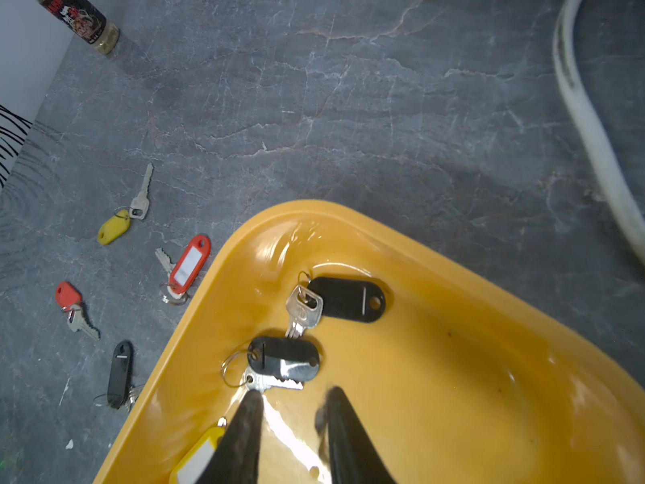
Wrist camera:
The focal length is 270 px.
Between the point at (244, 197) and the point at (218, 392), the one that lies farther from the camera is the point at (244, 197).
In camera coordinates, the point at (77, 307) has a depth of 246 mm.
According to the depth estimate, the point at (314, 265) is 169 mm from the camera.
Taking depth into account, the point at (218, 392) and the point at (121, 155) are 251 mm apart.
